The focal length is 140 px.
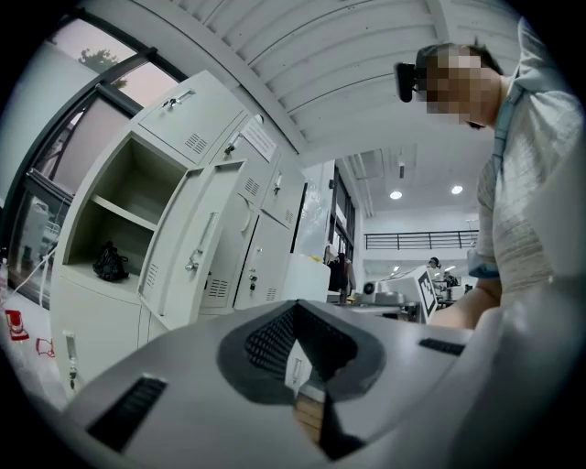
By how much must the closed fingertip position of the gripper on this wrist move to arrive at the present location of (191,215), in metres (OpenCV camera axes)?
(-0.254, -0.106, 0.178)

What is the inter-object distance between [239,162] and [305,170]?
1.755 m

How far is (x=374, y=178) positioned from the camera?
14.624 feet

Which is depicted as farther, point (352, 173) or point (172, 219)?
point (352, 173)

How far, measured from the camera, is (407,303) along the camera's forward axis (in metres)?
0.122

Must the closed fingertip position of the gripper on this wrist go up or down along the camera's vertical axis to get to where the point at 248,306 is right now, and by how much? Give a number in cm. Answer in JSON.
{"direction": "down", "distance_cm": 24.1}

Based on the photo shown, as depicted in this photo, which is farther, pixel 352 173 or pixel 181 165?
pixel 352 173

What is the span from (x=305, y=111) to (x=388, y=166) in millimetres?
4058

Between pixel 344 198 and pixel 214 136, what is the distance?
4887 millimetres

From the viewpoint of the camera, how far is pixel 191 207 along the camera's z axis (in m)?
0.290

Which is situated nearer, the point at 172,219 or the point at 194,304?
the point at 194,304

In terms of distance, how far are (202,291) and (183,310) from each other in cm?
5.5

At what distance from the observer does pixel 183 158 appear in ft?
1.131

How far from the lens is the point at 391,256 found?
5.166m

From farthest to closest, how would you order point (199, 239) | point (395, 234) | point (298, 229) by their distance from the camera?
point (395, 234) > point (298, 229) > point (199, 239)

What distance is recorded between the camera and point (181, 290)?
0.712 feet

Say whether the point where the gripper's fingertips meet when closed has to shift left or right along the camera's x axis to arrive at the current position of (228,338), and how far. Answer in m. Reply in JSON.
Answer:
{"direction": "left", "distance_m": 0.041}

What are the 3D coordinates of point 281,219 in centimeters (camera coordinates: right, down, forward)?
(-6.9, -9.7, 73.9)

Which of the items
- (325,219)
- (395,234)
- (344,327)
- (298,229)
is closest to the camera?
(344,327)

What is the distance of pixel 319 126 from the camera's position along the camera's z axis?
4.690 feet

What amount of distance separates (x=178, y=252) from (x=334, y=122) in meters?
1.897

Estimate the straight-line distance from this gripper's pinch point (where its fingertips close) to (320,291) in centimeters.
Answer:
99.3

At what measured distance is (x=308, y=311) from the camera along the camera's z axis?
9.4 centimetres

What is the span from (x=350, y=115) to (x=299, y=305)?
1.890 meters

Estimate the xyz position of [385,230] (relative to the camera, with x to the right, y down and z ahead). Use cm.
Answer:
(405.8, -31.7, 552.4)

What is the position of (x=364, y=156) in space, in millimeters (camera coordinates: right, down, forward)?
(2255, -2610, 3807)

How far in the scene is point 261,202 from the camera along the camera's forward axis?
62.2cm
